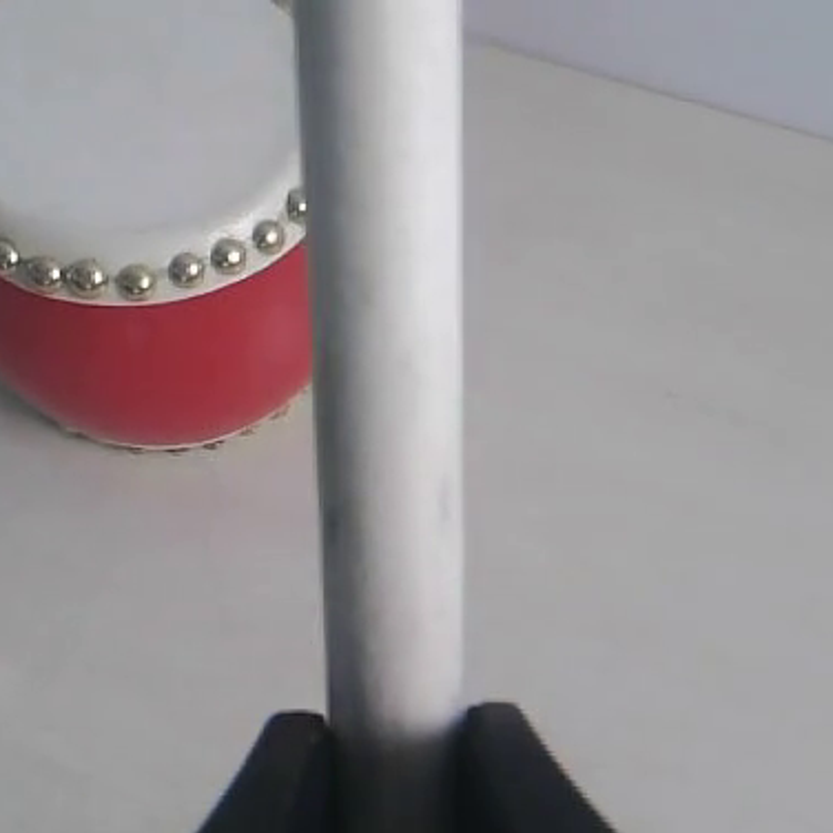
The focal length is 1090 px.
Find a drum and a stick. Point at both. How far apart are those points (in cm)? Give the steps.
Drum: at (105, 200), depth: about 28.1 cm
Stick: at (382, 60), depth: about 8.6 cm
Gap in the image plane: about 8.1 cm
Depth gap = 28.1 - 8.6 = 19.5 cm
Total distance = sqrt(gap in the image plane^2 + depth gap^2) = sqrt(8.1^2 + 19.5^2) = 21.1 cm
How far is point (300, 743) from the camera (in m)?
0.106
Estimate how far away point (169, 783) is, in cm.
32.4
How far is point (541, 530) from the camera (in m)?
0.365
